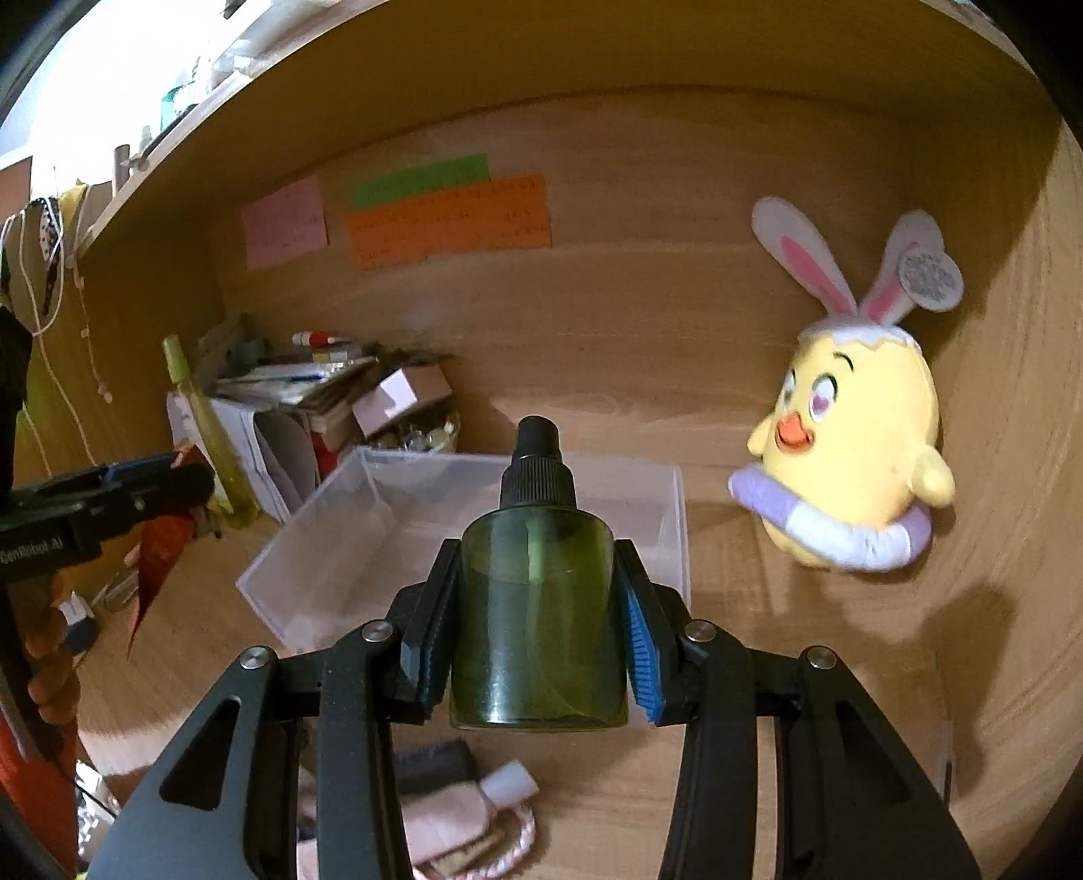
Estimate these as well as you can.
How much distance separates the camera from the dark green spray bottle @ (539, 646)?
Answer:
7.8 cm
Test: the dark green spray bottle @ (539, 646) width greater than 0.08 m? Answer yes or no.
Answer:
no
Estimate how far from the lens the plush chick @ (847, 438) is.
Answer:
19.9 cm
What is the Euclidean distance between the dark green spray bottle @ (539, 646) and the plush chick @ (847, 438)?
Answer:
22.7 cm
